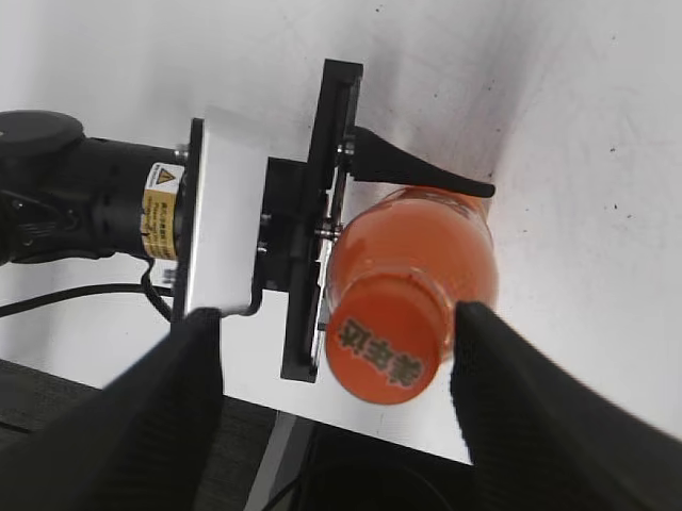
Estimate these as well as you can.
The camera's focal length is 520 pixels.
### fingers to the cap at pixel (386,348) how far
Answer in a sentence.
The cap at pixel (386,348) is located 0.5 inches from the end effector's fingertips.

